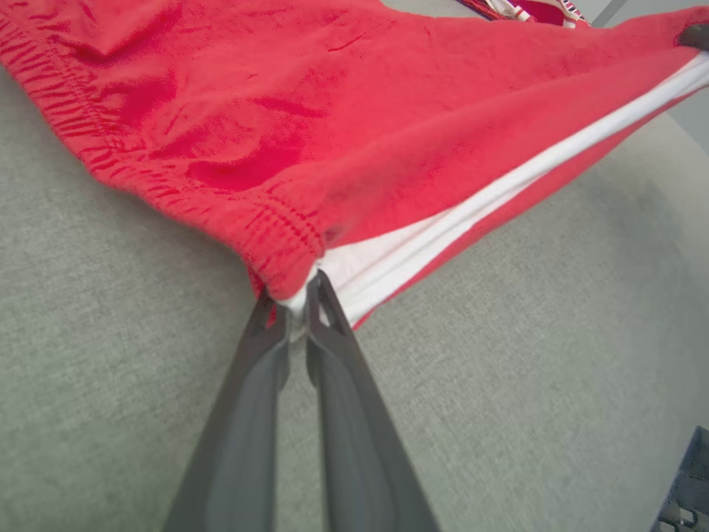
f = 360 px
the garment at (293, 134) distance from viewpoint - 16 centimeters
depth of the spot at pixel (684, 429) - 21 centimeters
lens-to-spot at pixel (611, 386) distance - 20 centimeters
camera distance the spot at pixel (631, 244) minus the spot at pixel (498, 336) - 8 centimeters
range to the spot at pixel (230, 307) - 13 centimeters
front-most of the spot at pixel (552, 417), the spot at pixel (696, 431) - the spot at pixel (552, 417)
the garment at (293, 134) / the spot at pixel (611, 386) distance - 20 centimeters
